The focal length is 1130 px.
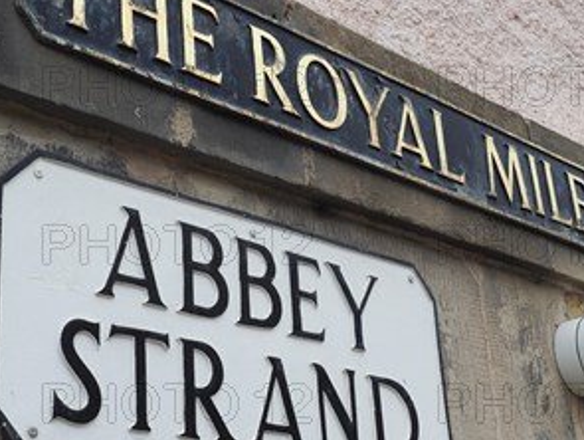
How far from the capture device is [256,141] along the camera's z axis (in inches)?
76.7

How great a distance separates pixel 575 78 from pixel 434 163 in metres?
0.95

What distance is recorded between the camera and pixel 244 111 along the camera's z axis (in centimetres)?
192

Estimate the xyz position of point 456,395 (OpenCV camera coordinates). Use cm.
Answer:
(32, 34, 223)

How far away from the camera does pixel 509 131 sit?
2.59 metres

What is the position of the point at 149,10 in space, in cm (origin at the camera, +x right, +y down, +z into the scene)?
(-23, -34, 182)

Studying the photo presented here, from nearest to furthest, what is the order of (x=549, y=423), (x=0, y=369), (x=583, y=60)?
1. (x=0, y=369)
2. (x=549, y=423)
3. (x=583, y=60)

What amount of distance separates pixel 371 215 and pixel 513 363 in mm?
519

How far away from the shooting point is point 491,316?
2.41 meters

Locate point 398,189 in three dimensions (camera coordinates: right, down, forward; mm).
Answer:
(209, -60, 2218)

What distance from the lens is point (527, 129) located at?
8.72 feet

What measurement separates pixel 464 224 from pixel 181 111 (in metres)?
0.78

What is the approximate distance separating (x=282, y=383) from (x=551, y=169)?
3.66 feet

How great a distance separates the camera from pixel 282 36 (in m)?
2.06

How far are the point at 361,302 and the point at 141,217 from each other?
0.52 meters

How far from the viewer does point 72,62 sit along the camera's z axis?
1.68 meters

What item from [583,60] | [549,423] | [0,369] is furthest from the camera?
[583,60]

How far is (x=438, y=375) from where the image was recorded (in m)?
2.19

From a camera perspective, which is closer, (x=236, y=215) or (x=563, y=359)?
(x=236, y=215)

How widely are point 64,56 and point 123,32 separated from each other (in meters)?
0.13

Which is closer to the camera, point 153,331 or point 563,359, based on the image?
point 153,331

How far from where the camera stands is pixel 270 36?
204 cm
